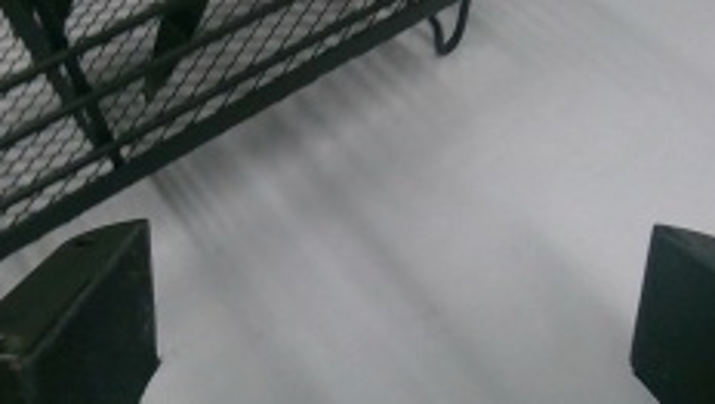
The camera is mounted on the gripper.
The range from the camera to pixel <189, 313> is 153mm.
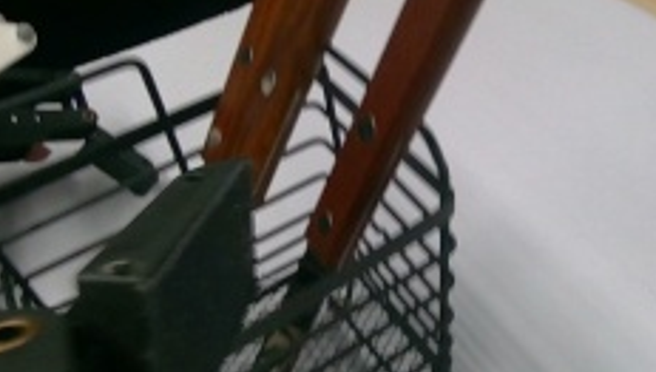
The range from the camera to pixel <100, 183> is 360mm.
